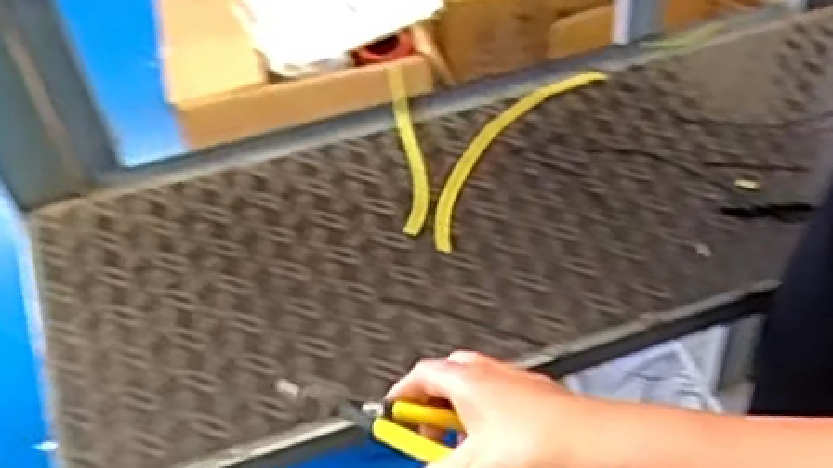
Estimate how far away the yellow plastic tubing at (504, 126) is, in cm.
91.5
